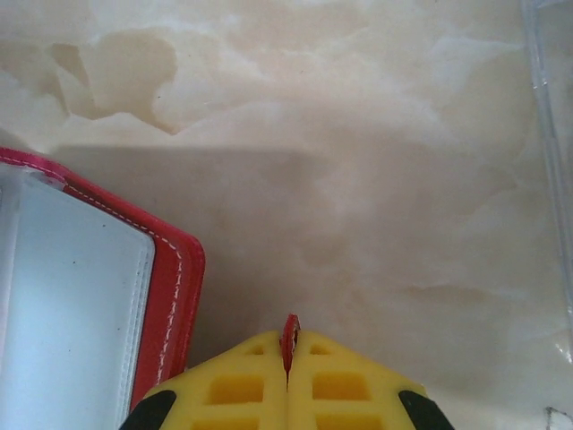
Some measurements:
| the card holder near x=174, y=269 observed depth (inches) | 3.5 |
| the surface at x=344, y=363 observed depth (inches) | 2.9 |
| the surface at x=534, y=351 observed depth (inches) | 3.7 |
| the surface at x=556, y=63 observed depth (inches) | 3.4 |
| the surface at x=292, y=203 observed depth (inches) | 3.9 |
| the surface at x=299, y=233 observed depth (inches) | 3.9 |
